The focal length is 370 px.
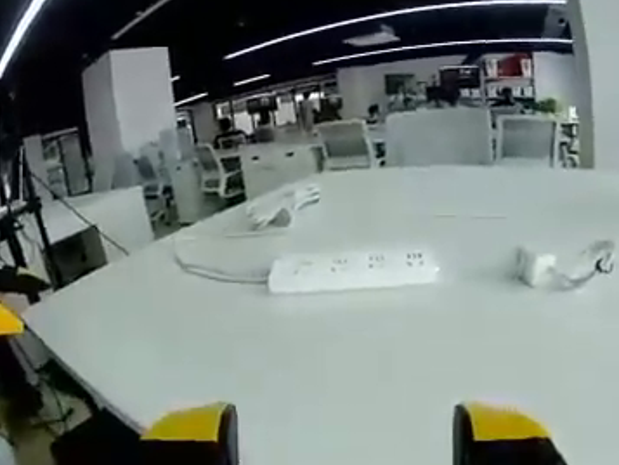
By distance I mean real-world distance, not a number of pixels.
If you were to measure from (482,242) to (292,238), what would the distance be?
12.88 inches

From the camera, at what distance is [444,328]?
1.065ft

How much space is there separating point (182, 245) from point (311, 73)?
5097mm

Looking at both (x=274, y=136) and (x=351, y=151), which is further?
(x=274, y=136)

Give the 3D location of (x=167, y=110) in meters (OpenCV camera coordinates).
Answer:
(-2.097, -1.787, 4.859)

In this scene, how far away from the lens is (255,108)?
5110 mm

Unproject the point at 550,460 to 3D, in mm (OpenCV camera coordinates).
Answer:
(57, 55, 61)

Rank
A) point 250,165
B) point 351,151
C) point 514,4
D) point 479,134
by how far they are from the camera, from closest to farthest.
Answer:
point 479,134, point 351,151, point 250,165, point 514,4

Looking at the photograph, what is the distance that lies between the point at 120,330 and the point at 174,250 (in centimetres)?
31.0

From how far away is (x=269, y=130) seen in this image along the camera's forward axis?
4798 millimetres

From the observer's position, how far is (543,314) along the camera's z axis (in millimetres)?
306

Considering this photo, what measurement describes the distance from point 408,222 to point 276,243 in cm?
24.0

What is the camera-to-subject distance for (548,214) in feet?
1.884

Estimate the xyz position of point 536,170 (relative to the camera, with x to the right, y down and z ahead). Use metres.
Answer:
(0.667, -0.193, 0.925)

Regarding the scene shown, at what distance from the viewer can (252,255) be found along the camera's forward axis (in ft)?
1.983

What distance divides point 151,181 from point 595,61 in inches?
186.51

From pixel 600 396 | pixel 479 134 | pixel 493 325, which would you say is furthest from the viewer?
pixel 479 134

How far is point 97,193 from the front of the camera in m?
2.449

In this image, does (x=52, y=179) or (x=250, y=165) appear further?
(x=52, y=179)

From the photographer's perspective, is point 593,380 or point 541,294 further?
point 541,294

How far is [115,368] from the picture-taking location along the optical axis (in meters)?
0.338

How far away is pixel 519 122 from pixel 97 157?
5286 mm

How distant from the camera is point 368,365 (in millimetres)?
297
